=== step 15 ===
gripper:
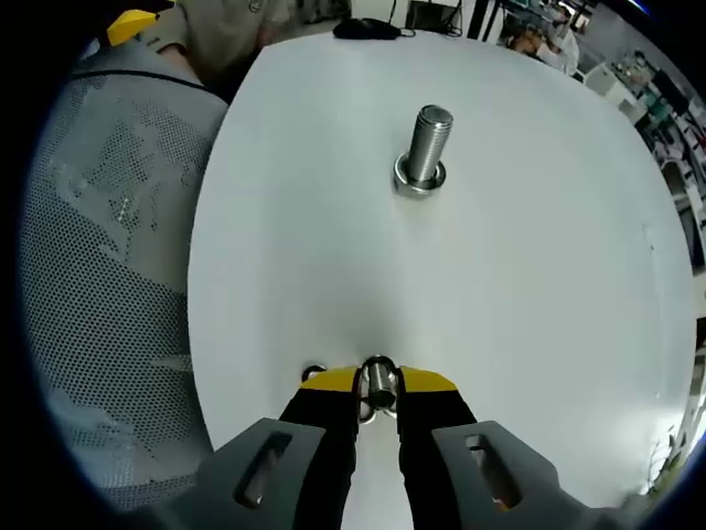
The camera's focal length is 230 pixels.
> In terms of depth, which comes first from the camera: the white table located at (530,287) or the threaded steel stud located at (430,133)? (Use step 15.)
the threaded steel stud
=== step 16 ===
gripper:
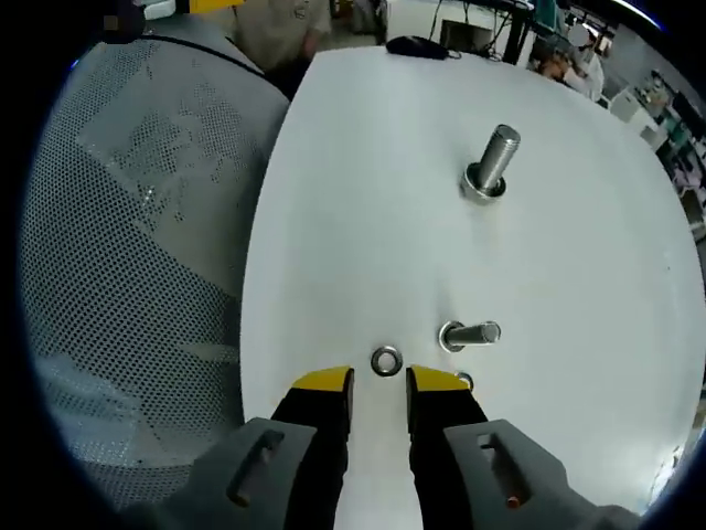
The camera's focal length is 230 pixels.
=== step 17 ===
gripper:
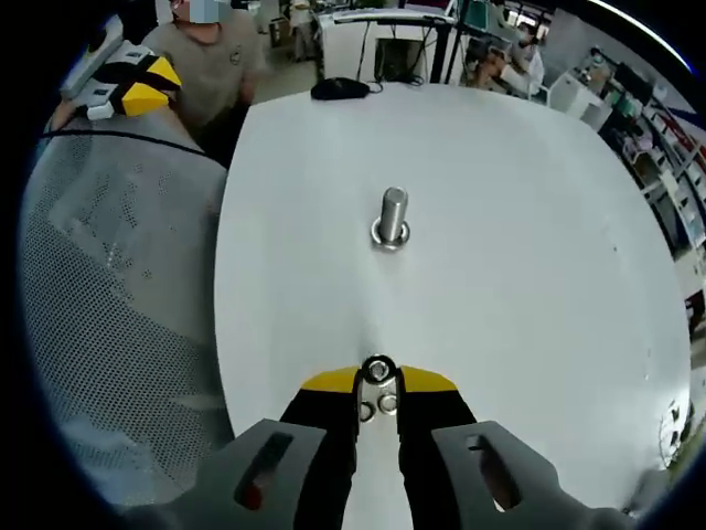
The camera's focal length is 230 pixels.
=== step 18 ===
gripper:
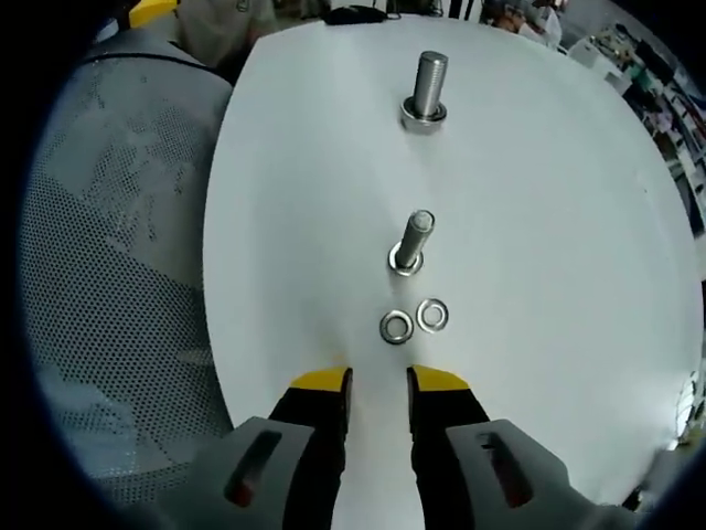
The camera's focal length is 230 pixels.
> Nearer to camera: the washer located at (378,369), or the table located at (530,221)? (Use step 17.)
the washer
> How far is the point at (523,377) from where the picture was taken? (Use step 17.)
6.6 inches
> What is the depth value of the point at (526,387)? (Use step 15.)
4.8 inches
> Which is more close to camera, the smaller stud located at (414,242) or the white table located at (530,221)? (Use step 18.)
the smaller stud
